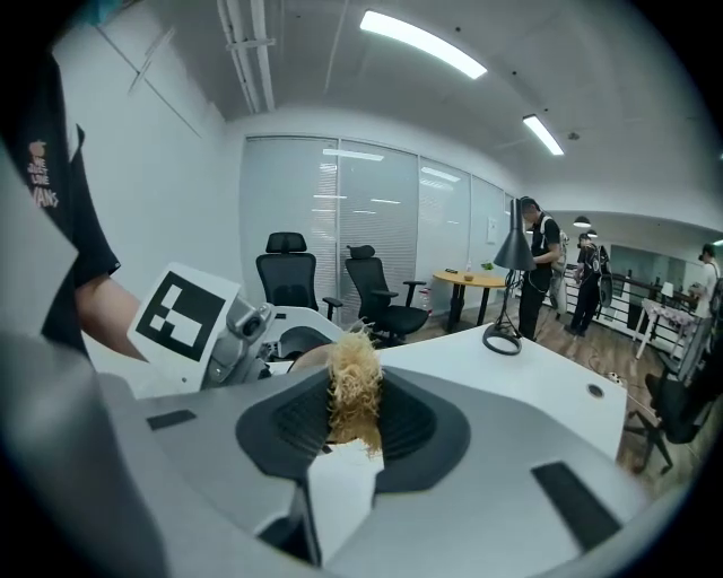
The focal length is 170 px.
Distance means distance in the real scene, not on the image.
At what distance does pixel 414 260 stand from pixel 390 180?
3.731ft

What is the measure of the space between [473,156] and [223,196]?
3.810 meters

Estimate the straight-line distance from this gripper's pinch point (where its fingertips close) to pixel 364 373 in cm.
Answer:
1.6

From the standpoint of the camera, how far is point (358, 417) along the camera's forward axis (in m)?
0.091

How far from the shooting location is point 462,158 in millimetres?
2188

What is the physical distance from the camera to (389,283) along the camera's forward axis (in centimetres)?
231.0

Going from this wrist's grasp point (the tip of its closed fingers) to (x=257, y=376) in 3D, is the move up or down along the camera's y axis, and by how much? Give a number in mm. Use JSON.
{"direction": "down", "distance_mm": 28}

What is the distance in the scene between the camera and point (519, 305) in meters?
2.772

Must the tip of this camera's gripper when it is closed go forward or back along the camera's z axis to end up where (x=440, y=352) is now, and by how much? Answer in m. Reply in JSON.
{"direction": "forward", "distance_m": 0.387}

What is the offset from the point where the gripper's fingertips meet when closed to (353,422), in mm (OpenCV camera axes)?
(2, 36, -15)

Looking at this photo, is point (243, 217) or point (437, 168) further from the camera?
point (437, 168)

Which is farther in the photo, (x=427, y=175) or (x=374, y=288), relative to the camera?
(x=427, y=175)

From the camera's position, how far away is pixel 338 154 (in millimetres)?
1791

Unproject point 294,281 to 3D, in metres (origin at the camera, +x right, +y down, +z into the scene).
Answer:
(-0.608, -0.021, 1.517)

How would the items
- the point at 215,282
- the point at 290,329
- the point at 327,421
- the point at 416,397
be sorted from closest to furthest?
the point at 416,397
the point at 327,421
the point at 215,282
the point at 290,329

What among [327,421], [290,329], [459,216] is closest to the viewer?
[327,421]

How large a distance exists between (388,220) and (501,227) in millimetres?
2588

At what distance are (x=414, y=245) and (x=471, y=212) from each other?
4.361 feet

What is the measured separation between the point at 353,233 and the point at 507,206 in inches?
134.80

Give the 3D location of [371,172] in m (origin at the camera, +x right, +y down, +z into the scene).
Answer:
(0.140, -1.419, 1.936)

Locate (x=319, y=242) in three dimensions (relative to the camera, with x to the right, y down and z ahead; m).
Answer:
(-0.492, -0.504, 1.991)

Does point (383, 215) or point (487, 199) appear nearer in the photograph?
point (383, 215)

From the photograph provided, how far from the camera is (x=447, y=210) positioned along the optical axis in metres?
2.330

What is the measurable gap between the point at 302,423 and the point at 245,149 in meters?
2.551

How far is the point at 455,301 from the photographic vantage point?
2145 mm

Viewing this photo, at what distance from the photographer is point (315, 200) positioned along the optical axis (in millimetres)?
1868

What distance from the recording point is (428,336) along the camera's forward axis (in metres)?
1.998
